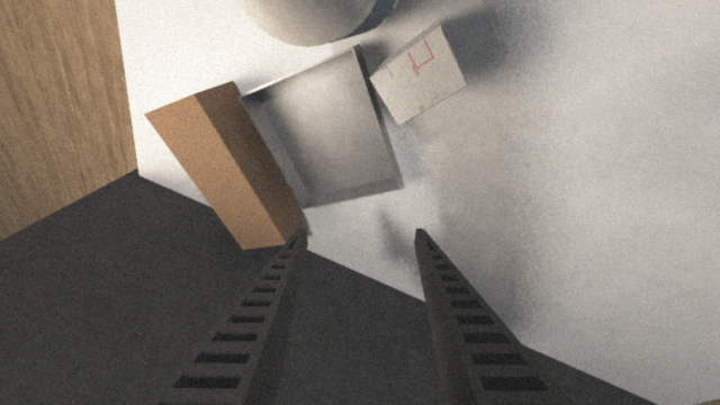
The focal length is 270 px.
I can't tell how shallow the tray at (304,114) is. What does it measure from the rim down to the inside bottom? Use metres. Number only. 0.024
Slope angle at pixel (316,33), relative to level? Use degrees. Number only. 57
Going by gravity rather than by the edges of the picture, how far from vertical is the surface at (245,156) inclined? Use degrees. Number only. 0
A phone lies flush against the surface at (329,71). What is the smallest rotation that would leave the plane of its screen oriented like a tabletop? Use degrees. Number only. 0
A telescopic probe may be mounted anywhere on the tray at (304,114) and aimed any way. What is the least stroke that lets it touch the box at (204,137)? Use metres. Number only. 0.014
